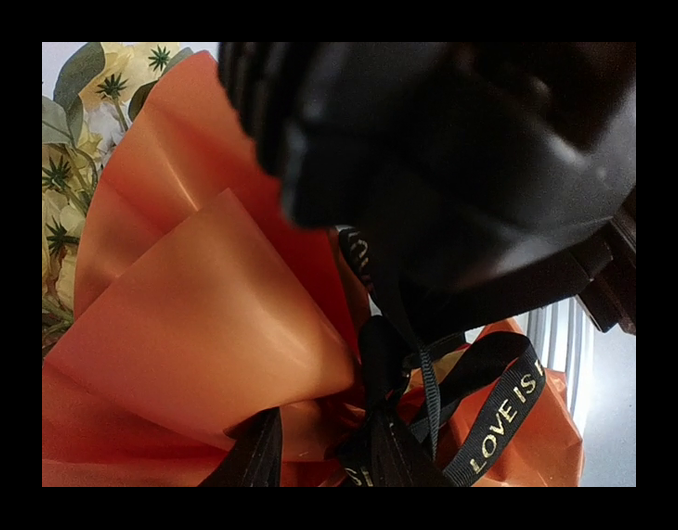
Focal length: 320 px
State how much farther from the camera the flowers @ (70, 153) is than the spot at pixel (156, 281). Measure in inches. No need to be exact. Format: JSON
{"result_in": 2}
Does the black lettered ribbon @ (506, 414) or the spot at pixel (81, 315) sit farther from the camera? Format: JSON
{"result": "black lettered ribbon @ (506, 414)"}
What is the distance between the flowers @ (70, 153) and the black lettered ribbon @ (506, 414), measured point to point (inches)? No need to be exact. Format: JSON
{"result_in": 10}
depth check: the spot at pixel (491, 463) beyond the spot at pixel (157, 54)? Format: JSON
{"result": false}
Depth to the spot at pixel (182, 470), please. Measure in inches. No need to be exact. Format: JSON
{"result_in": 4}
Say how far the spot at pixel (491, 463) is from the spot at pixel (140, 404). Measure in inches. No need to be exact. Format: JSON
{"result_in": 5}
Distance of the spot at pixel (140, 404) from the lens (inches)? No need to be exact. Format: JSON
{"result_in": 3}
